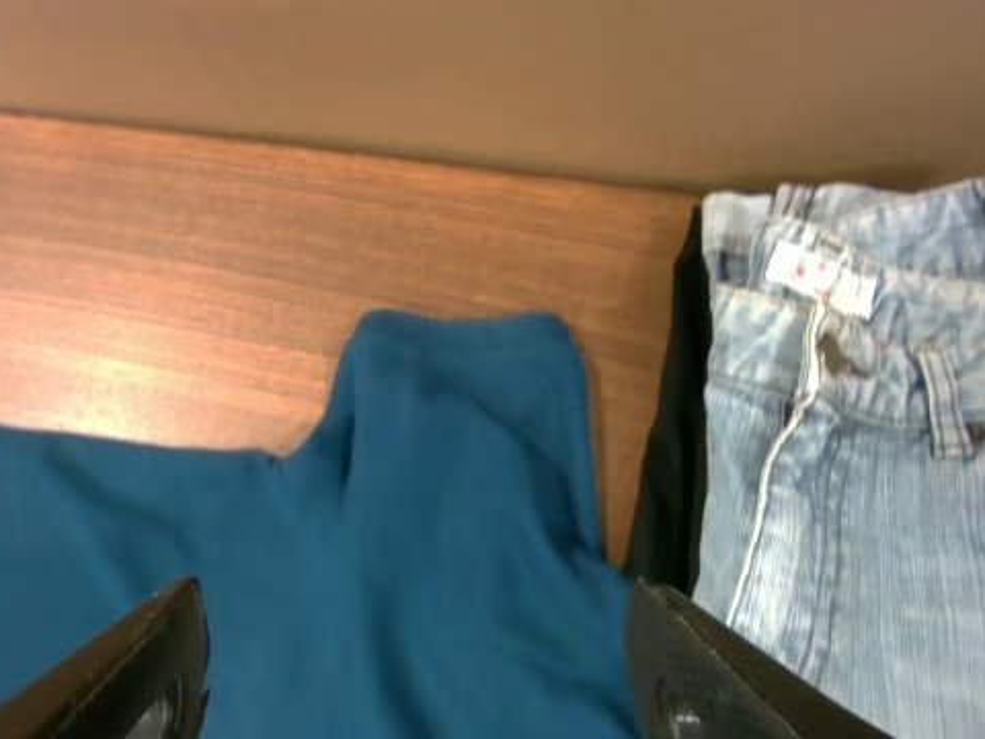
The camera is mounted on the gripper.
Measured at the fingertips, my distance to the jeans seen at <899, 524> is 9.4 in.
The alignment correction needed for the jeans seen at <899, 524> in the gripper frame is 7.0 in right and 3.4 in down.
